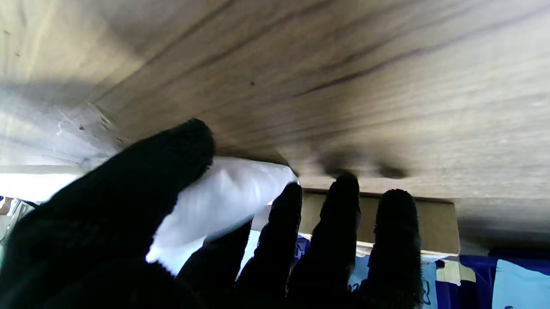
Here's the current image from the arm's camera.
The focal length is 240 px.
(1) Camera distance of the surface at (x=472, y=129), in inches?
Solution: 3.1 in or so.
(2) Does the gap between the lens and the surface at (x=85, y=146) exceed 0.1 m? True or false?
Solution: True
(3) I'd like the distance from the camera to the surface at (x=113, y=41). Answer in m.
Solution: Its depth is about 0.079 m.
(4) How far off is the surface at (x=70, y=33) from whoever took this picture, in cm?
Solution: Estimated at 7.9 cm.
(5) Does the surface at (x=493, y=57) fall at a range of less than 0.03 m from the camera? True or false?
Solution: False
